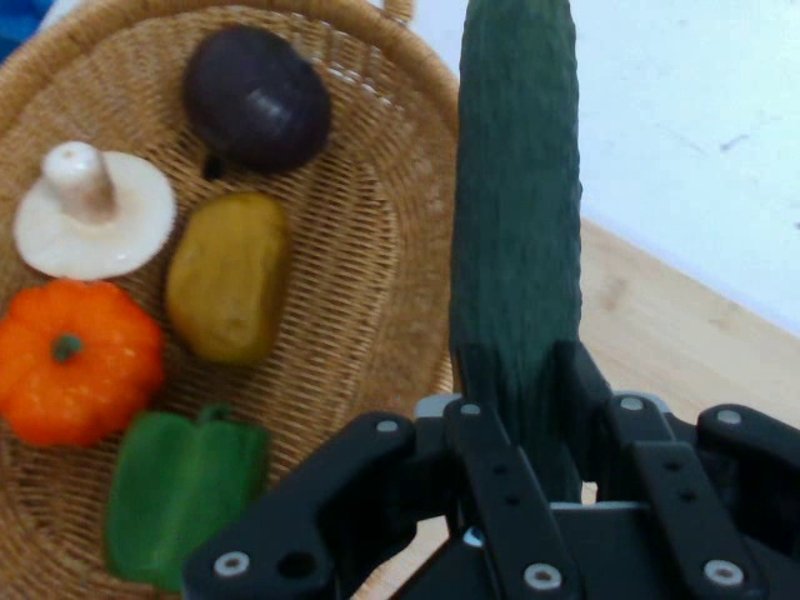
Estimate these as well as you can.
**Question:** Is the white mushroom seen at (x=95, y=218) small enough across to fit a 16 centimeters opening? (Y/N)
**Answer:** Y

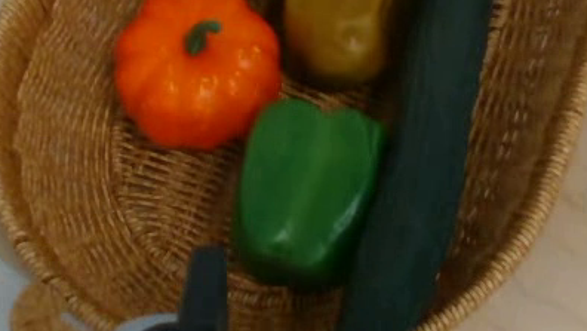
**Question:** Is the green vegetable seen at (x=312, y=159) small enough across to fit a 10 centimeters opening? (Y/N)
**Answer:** Y

